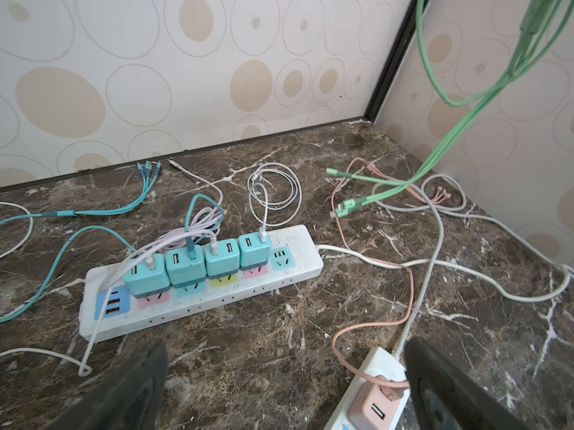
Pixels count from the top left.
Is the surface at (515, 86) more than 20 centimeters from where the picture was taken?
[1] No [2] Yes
2
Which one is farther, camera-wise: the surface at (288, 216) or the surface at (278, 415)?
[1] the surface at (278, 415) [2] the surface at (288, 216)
2
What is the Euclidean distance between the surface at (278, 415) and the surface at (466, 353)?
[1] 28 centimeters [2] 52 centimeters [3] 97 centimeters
1
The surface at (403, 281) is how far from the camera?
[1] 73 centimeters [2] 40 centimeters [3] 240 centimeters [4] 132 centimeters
2
